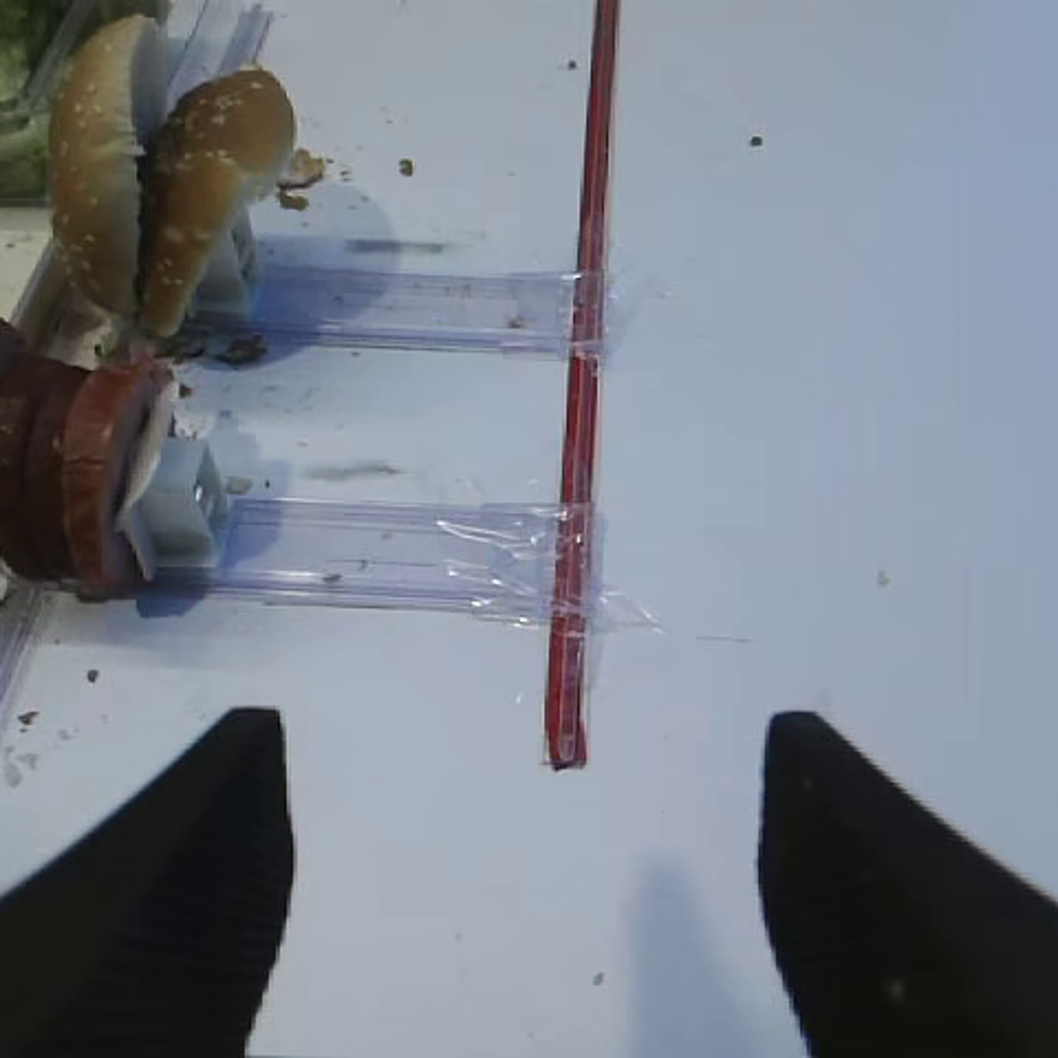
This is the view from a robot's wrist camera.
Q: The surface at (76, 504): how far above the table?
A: 54mm
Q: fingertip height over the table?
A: 170mm
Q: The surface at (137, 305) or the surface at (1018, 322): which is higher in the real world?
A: the surface at (137, 305)
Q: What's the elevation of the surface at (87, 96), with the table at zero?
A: 102mm
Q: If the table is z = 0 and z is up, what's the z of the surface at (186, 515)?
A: 33mm
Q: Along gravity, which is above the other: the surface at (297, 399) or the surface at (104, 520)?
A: the surface at (104, 520)
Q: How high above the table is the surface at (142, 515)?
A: 39mm
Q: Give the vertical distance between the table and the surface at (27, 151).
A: 28mm
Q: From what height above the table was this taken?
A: 286mm
